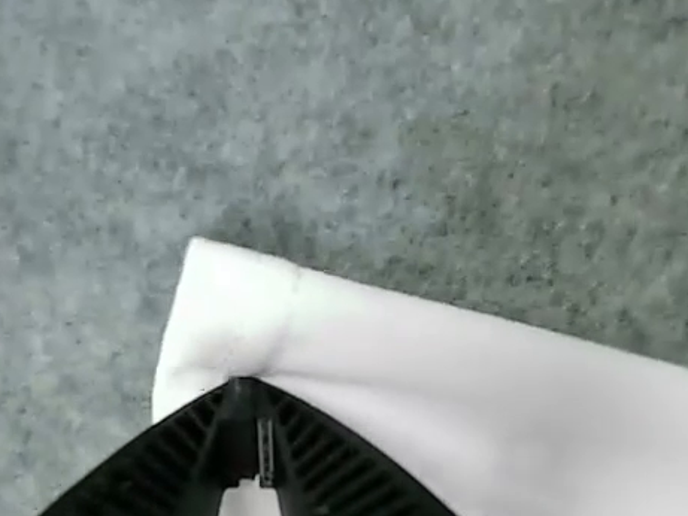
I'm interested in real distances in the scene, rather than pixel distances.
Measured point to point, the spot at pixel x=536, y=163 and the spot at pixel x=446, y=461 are 0.055 metres apart.
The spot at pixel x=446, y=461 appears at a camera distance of 0.126 metres.
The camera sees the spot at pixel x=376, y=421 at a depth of 0.123 metres.
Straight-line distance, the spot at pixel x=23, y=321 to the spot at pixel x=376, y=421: 0.065 metres.
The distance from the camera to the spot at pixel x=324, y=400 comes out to 0.122 metres.
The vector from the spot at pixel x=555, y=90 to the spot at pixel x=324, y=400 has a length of 0.065 metres.
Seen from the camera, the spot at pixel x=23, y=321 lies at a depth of 0.114 metres.
